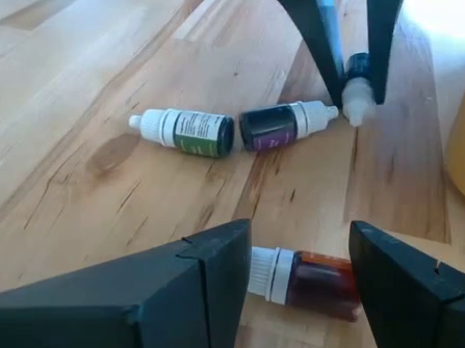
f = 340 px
Question: If the green-labelled bottle at <188, 129> were in the middle of the frame, which direction, right or left, would the camera turn to put the red-brown bottle at <309, 279> there instead?
(A) left (B) right
Answer: B

Question: Without any mirroring error, which side of the gripper does the green-labelled bottle at <188, 129> show up on in the camera image, right or left?
(A) right (B) left
Answer: B

Question: Should a person facing the camera turn right to look at the red-brown bottle at <309, 279>?
(A) yes (B) no
Answer: B

